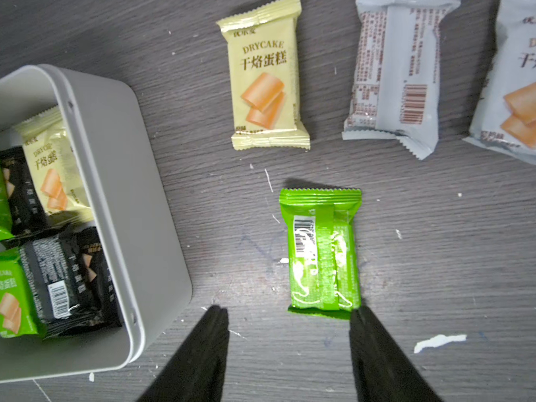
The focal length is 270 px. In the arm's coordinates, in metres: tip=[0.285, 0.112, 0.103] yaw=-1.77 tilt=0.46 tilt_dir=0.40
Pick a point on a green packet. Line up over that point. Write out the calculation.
Green packet: pixel (319, 212)
Where the gripper would land: (332, 238)
Gap right in the picture ≈ -0.009 m
Gap up in the picture ≈ 0.014 m
Picture right, in the arm's axes = (cos(yaw), sin(yaw)) = (cos(-1.77), sin(-1.77)) = (-0.198, -0.980)
Picture up, in the arm's axes = (-sin(yaw), cos(yaw)) = (0.980, -0.198)
Move = gap right × picture right + gap up × picture up = -0.009 × (-0.198, -0.980) + 0.014 × (0.980, -0.198) = (0.016, 0.006) m
New position = tip + move = (0.285, 0.112) + (0.016, 0.006) = (0.301, 0.118) m
Length of the move = √(0.016² + 0.006²) = 0.017 m
Lined up already (within 0.02 m)? 0.017 < 0.02, so yes
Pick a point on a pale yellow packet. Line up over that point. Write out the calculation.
Pale yellow packet: pixel (258, 31)
Where the gripper would land: (332, 238)
Gap right in the picture ≈ -0.049 m
Gap up in the picture ≈ 0.122 m
Picture right, in the arm's axes = (cos(yaw), sin(yaw)) = (cos(-1.77), sin(-1.77)) = (-0.198, -0.980)
Picture up, in the arm's axes = (-sin(yaw), cos(yaw)) = (0.980, -0.198)
Move = gap right × picture right + gap up × picture up = -0.049 × (-0.198, -0.980) + 0.122 × (0.980, -0.198) = (0.129, 0.024) m
New position = tip + move = (0.285, 0.112) + (0.129, 0.024) = (0.414, 0.136) m
Length of the move = √(0.129² + 0.024²) = 0.131 m
Lined up already (within 0.02 m)? 0.131 ≥ 0.02, so no
